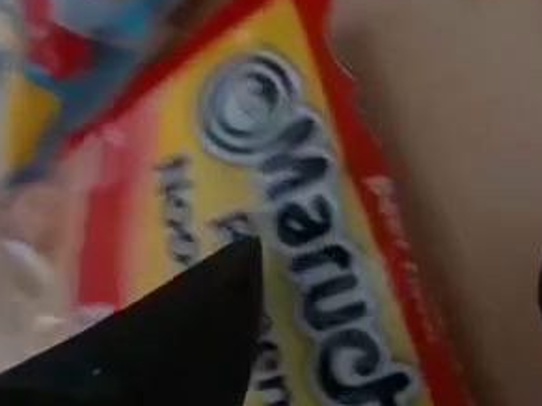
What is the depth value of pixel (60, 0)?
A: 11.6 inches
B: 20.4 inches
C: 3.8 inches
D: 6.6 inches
D
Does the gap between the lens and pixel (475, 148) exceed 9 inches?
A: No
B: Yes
A
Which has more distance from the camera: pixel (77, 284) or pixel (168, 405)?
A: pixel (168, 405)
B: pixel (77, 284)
B
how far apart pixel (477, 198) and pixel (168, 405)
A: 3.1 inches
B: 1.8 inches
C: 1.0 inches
A
